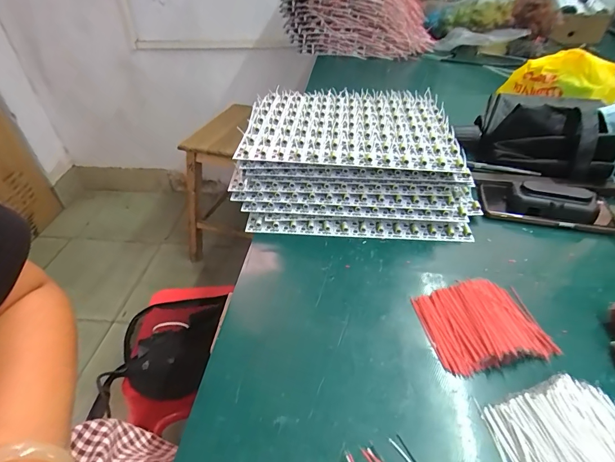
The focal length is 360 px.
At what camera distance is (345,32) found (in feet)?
3.327

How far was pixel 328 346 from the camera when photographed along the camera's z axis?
34.6 cm

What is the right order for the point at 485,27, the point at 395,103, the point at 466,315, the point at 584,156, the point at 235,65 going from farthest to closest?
the point at 235,65 → the point at 485,27 → the point at 395,103 → the point at 584,156 → the point at 466,315

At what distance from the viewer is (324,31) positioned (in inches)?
40.77

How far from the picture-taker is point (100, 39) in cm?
139.4

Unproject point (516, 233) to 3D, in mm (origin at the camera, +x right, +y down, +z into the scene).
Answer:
(270, 3, 469)

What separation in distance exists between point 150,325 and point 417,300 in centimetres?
51.8

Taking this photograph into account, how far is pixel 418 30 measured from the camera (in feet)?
3.389

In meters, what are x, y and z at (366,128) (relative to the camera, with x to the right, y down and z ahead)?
(0.086, -0.150, 0.532)

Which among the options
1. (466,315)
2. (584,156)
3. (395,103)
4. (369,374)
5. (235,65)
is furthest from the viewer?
(235,65)

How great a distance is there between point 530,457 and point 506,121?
46.9 cm

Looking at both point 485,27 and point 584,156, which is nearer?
point 584,156

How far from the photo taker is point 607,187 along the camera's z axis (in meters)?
0.521

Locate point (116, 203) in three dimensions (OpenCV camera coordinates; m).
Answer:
(-0.907, -0.133, 1.729)

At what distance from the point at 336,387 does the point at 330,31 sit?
1000 mm

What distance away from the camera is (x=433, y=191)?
47.2 cm

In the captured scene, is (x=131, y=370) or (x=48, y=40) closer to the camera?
(x=131, y=370)

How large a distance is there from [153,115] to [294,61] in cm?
75.0

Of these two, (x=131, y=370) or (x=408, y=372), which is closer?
(x=408, y=372)

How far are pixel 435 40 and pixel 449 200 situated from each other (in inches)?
29.80

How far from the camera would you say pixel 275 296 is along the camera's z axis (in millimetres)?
395

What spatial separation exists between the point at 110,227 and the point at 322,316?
1.528 m

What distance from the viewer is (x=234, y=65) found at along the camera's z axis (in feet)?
4.330
